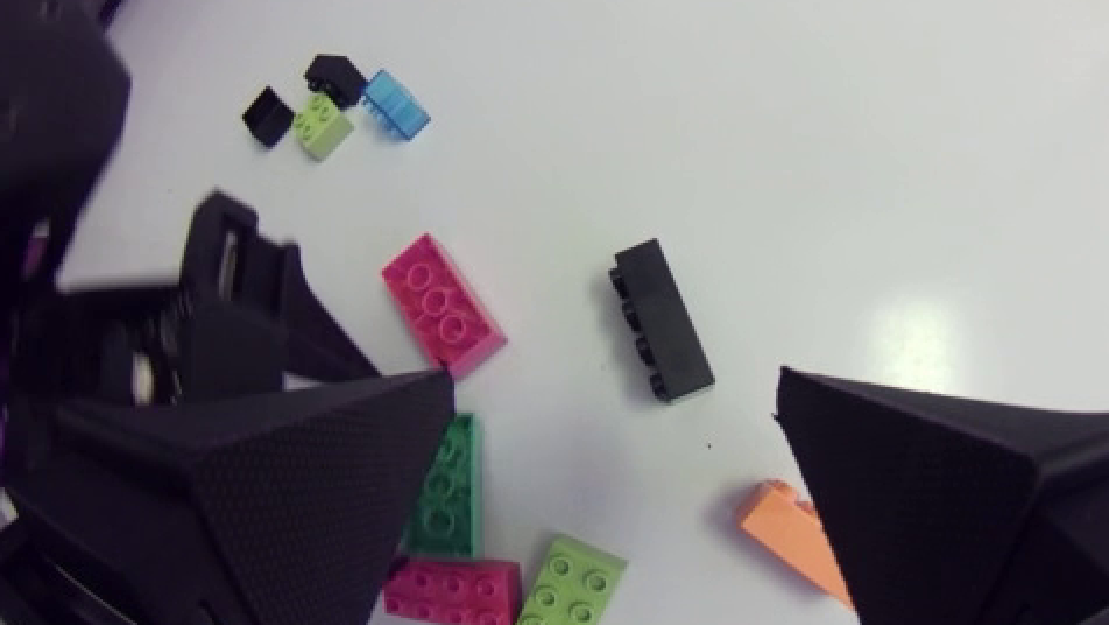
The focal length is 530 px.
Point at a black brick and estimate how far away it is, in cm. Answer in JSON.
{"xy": [665, 322], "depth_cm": 20.3}
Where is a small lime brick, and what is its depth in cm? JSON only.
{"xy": [320, 131], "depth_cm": 28.6}
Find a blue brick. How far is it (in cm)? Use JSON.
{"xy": [399, 103], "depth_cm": 27.2}
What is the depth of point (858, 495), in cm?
7.8
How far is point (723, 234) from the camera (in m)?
0.24
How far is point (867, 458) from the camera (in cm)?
7.7
